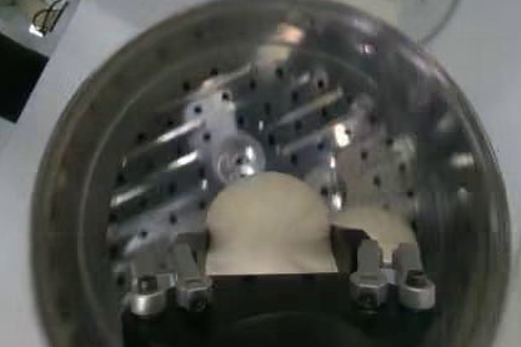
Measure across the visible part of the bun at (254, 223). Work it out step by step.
Actual size ~ 6.9 cm
Edges: (208, 224), (329, 222)
Apparent size = sqrt((329 - 208)**2 + (224 - 222)**2) = 121 px
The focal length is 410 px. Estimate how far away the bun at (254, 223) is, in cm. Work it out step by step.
Depth = focal length * actual size / apparent size = 410 * 6.9 / 121 = 23.4 cm
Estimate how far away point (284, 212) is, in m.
0.232
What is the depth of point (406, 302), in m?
0.150
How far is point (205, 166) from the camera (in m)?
0.326
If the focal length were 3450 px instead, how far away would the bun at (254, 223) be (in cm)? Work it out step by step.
Depth = focal length * actual size / apparent size = 3450 * 6.9 / 121 = 196.7 cm
